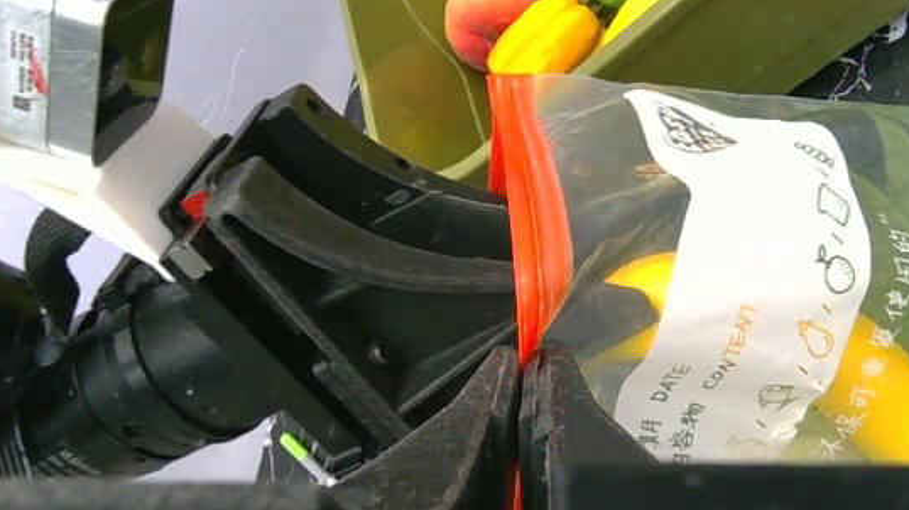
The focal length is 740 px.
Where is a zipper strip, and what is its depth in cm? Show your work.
Position in the image: (529, 218)
Edge pixels: (511, 219), (566, 210)
Span in the image = sqrt((566 - 511)**2 + (219 - 210)**2) = 56 px
Real span ~ 1.2 cm
Distance = focal length * real span / span in the image = 740 * 1.2 / 56 = 15.9 cm
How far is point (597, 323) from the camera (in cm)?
15.3
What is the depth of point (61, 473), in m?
0.223
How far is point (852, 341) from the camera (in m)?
0.182
